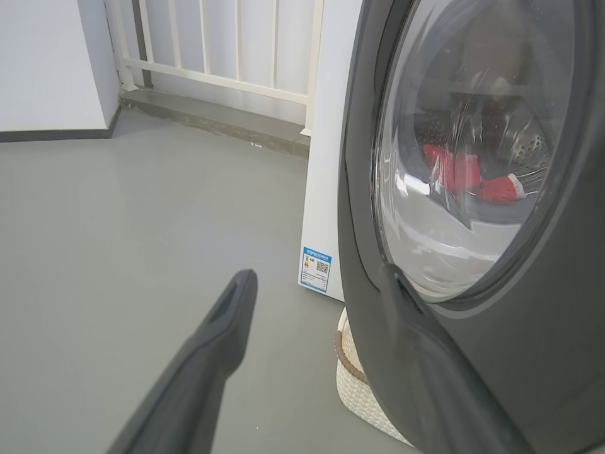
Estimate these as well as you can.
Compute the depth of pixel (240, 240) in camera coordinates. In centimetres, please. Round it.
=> That's 83 centimetres.
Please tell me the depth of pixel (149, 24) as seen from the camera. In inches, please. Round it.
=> 49 inches.
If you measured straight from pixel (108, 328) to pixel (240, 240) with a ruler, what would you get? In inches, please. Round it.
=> The distance is about 14 inches.
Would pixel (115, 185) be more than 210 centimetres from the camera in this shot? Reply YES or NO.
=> NO.
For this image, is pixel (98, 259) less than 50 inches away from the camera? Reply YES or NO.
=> YES.
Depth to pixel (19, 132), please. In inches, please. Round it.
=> It's about 47 inches away.
